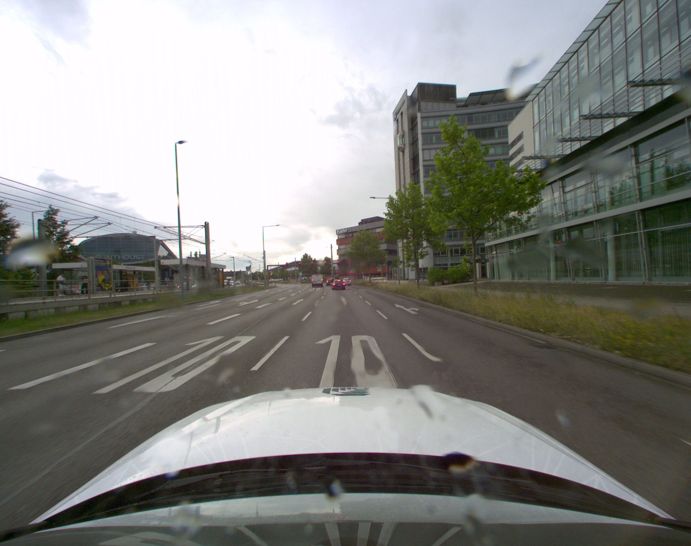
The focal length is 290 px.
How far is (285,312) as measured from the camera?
13.6 metres

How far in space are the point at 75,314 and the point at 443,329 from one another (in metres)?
15.6

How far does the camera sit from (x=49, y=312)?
11.6m

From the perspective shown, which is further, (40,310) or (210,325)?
(40,310)

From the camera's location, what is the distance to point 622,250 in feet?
59.8

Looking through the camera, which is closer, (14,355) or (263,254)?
(14,355)

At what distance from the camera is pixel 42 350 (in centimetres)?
668

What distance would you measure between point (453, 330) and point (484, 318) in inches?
90.2

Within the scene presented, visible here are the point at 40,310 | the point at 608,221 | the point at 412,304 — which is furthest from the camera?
the point at 608,221

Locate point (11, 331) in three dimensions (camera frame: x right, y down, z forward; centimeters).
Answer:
(-1042, 181, 875)

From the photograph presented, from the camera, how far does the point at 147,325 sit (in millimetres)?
10355

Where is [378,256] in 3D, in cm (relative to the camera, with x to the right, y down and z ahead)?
(565, -279, 5001)

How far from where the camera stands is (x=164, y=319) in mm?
11906

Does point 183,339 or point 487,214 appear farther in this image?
point 487,214

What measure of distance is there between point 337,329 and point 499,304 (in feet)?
21.9

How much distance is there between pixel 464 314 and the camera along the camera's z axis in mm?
11765

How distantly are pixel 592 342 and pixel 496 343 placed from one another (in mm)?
1742

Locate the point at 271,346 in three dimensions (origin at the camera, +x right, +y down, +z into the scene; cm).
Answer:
(-174, 172, 668)

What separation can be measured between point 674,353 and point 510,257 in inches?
1051

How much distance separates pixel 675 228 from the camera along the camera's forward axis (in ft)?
49.1

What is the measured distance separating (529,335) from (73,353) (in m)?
10.9

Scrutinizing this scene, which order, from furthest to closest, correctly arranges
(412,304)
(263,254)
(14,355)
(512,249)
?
(263,254) → (512,249) → (412,304) → (14,355)

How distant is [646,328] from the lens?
526cm
